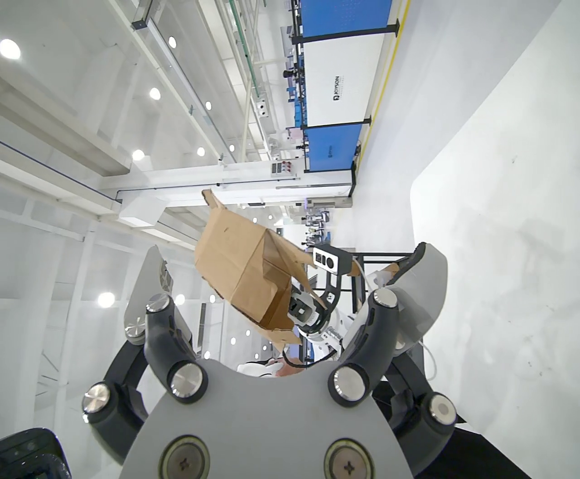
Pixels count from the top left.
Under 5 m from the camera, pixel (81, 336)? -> yes
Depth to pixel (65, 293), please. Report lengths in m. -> about 3.14 m
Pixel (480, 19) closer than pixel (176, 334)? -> no
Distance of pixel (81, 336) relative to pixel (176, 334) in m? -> about 4.49 m
